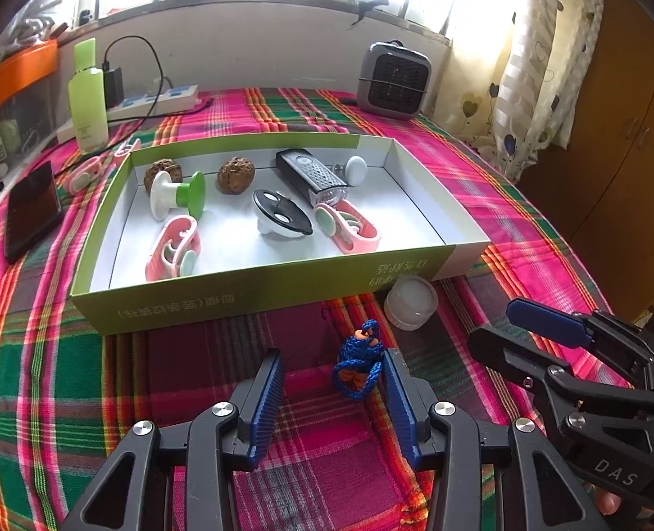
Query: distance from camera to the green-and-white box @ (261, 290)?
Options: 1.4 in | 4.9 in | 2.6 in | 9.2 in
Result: 4.9 in
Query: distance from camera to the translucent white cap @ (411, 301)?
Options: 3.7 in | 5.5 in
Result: 5.5 in
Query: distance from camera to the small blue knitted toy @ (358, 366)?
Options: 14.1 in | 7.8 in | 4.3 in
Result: 4.3 in
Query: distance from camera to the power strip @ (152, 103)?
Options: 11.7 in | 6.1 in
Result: 11.7 in
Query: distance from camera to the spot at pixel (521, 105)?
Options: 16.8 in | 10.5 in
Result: 16.8 in
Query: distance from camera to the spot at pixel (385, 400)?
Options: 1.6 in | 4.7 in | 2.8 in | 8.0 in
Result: 4.7 in
